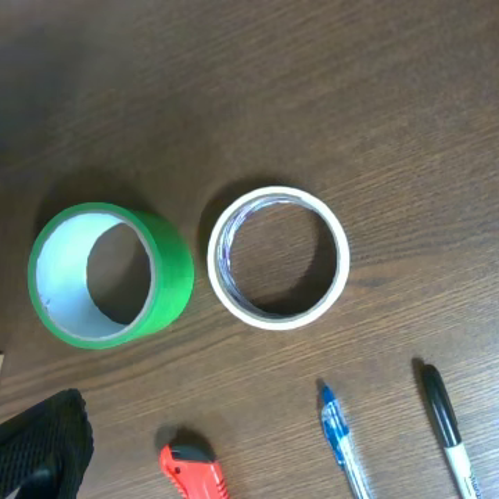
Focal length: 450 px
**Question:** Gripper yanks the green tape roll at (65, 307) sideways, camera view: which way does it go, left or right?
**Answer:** Right

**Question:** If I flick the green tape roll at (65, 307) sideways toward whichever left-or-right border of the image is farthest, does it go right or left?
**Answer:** Right

